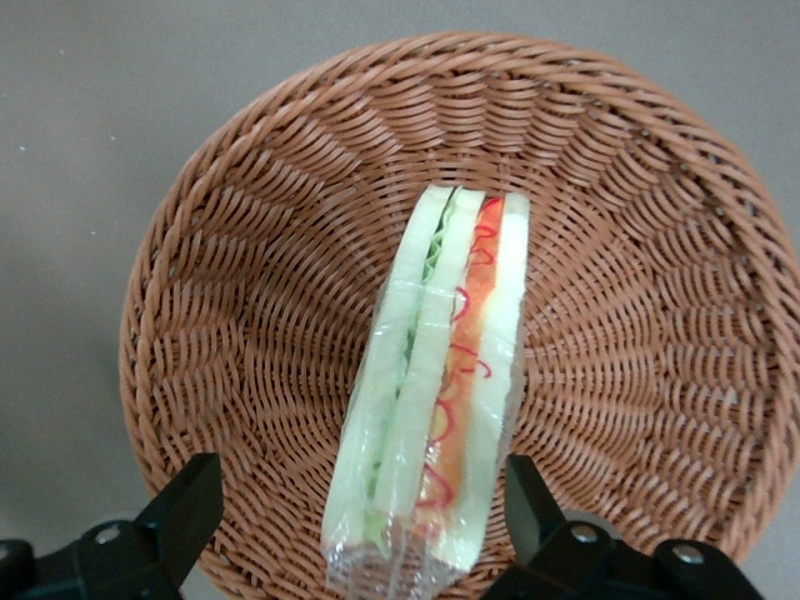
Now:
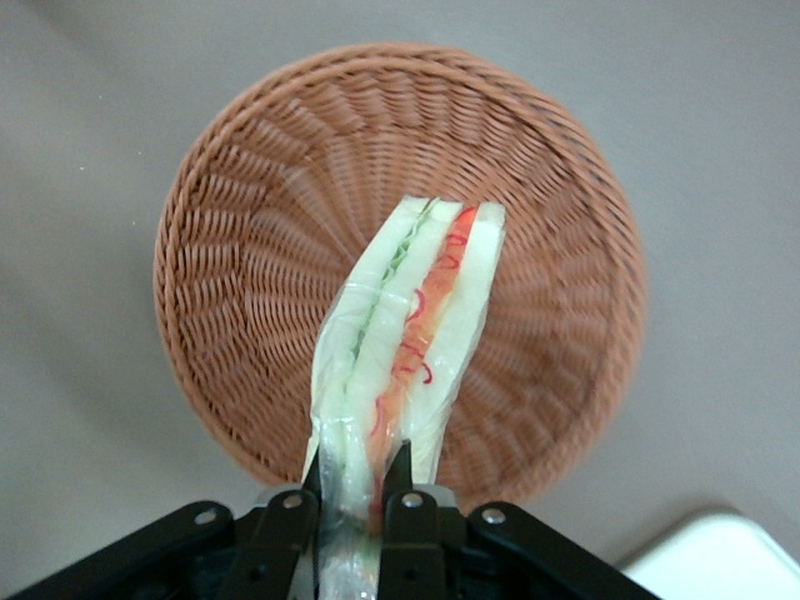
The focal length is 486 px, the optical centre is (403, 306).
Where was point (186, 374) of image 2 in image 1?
[156, 461]
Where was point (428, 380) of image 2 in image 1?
moved
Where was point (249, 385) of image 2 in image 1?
[239, 471]
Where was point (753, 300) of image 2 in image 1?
out of view
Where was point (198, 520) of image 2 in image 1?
on the gripper
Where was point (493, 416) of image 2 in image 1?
hidden
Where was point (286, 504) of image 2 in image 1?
on the gripper
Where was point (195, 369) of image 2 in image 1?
[169, 453]
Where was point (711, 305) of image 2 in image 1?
out of view
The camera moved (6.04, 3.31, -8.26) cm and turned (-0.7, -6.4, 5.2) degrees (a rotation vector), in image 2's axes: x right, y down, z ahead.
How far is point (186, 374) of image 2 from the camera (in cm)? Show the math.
Same point in image 1: (156, 461)
Lens distortion: small
With the camera's turn undone = (156, 461) rotated by (0.7, 6.4, -5.2) degrees = (235, 466)
Disparity in y = 466 - 374 = 92 px
Pixels from centre = 466 - 306 = 160 px
Depth = (focal length × move down - pixels from centre × move ahead) / disparity = (486 × 3.31 - 160 × (-8.26)) / 92 = (1608.66 - (-1321.6)) / 92 = 2930.26 / 92 = 31.9 cm
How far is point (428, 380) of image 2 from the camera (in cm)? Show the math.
Same point in image 1: it moved, so can't triangulate
Depth by eye ≈ 16.4 cm
